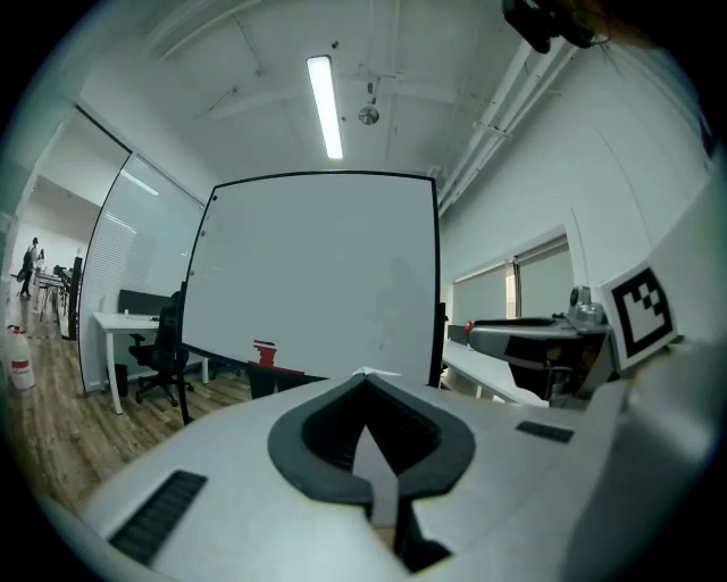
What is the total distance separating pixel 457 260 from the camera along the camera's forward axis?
8.398 feet

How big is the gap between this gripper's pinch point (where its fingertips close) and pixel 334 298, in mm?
530

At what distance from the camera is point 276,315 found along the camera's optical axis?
0.62m

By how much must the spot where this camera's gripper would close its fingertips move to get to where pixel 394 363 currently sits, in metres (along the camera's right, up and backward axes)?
(0.106, -0.212, -0.481)

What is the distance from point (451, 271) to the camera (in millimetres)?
2715

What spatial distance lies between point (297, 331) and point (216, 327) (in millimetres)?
407

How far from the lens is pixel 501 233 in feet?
5.25

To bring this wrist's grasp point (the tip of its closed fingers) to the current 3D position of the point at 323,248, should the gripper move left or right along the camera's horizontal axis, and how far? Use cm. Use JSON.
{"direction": "left", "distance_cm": 16.6}

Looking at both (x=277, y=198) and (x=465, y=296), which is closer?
(x=277, y=198)

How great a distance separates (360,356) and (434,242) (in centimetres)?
52.6

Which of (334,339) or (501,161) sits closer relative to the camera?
(334,339)

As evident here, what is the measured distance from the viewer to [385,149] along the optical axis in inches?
88.60

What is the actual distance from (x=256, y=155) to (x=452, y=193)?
3.30 meters

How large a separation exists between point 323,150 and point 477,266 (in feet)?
9.73

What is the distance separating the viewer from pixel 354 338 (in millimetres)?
606

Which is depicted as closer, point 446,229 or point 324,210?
point 324,210

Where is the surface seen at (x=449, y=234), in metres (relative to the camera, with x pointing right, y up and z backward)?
(1.544, 1.002, -2.814)

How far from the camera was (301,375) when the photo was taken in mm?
591

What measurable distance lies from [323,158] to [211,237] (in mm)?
2688

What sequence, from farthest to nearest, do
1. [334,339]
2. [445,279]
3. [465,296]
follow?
[445,279] > [465,296] > [334,339]

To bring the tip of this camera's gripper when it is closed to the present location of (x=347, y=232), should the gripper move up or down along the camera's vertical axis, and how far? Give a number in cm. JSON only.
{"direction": "up", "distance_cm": 28.4}

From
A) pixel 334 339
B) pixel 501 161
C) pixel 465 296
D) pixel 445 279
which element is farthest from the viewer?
pixel 445 279

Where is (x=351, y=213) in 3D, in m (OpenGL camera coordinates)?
(-0.048, 0.320, -0.671)

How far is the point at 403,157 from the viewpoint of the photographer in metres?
2.33

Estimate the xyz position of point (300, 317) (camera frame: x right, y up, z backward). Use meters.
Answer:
(-0.237, -0.103, -0.621)

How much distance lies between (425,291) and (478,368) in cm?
93.2

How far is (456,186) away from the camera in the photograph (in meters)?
1.94
